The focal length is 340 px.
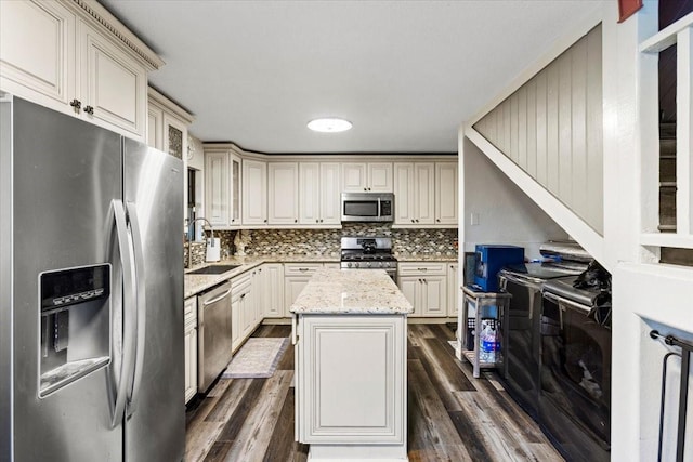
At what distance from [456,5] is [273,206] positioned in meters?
3.61

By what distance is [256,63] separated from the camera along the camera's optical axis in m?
2.09

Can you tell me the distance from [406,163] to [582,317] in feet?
10.8

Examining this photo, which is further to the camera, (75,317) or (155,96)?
(155,96)

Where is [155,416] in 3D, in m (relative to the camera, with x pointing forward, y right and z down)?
(1.53, -0.85, 0.83)

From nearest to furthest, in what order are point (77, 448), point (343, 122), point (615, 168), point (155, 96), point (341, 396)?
1. point (77, 448)
2. point (615, 168)
3. point (341, 396)
4. point (155, 96)
5. point (343, 122)

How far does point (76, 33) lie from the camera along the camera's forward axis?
4.77ft

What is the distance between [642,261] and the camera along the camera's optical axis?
1287 millimetres

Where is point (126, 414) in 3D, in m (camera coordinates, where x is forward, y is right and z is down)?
(1.33, -0.85, 0.71)

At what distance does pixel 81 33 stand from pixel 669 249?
253 centimetres

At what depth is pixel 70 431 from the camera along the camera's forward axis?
109 centimetres

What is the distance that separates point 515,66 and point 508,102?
37 cm

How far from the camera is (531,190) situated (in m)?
2.16

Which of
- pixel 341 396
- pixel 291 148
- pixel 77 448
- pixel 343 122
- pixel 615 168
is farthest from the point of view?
pixel 291 148

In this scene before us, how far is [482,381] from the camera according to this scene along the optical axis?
2.89 meters

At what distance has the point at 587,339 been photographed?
1780 millimetres

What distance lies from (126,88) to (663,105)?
246 centimetres

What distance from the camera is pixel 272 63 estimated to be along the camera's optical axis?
6.88 feet

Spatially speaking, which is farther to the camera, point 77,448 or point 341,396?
point 341,396

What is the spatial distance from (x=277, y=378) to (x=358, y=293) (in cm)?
134

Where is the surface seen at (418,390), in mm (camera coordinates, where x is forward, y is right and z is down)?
(2721, 572, 1264)

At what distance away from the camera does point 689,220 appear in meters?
1.10

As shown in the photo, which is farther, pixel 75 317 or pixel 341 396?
pixel 341 396
